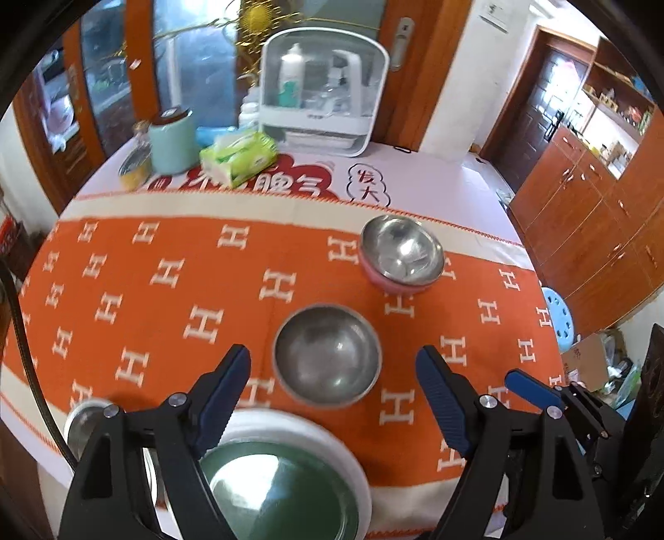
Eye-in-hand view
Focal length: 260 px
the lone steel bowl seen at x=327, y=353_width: 4.3 in
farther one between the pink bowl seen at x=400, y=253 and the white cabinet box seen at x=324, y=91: The white cabinet box
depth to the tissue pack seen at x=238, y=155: 16.0 in
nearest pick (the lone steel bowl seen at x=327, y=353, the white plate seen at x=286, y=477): The white plate
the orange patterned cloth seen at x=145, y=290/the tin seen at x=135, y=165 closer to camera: The orange patterned cloth
